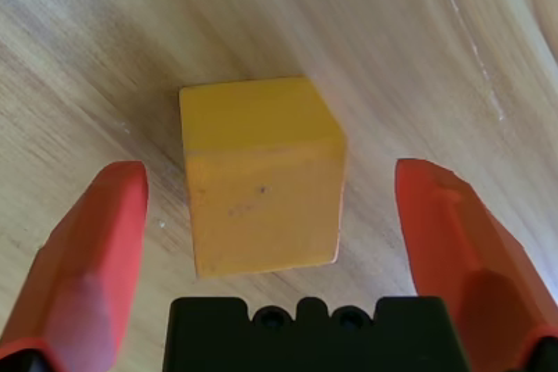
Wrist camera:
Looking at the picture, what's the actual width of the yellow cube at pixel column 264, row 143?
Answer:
1.5 in
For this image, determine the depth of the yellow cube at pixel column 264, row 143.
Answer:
5.2 in
